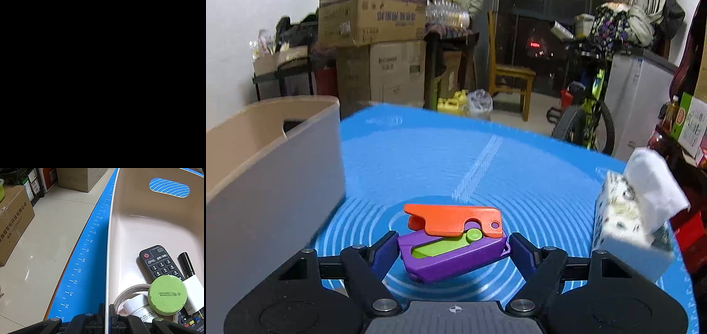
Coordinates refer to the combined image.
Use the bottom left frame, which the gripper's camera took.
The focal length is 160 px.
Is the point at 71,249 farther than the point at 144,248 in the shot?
Yes

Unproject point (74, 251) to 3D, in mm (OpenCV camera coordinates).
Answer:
(-46, -1, 267)

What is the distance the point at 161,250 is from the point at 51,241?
2.276 feet

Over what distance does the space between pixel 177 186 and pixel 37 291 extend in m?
0.705

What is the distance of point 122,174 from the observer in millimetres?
229

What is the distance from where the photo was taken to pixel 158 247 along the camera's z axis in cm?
25.3

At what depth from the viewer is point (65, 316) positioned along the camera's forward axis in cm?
20.7

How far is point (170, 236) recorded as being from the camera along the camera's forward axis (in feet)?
0.951

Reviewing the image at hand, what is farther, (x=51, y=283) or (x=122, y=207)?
(x=51, y=283)

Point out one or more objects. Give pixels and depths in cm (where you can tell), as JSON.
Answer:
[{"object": "beige bin", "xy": [110, 241]}, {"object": "round green tin", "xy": [167, 295], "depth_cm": 16.9}, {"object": "black remote", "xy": [160, 262], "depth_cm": 23.7}, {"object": "black marker", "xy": [186, 264], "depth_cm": 24.5}, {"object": "tape roll", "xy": [124, 295], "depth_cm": 20.2}, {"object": "white jar", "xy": [134, 306], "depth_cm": 18.3}]

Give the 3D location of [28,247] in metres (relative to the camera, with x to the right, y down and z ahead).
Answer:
(-0.406, -0.030, 0.811)

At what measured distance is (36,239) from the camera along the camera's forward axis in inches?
33.04

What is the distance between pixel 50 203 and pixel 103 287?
3.032 ft

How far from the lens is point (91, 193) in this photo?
1.058m

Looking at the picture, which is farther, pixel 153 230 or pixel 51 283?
pixel 51 283

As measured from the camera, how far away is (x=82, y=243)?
276mm

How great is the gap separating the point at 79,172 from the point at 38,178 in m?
0.272

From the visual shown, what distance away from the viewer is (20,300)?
65.6cm
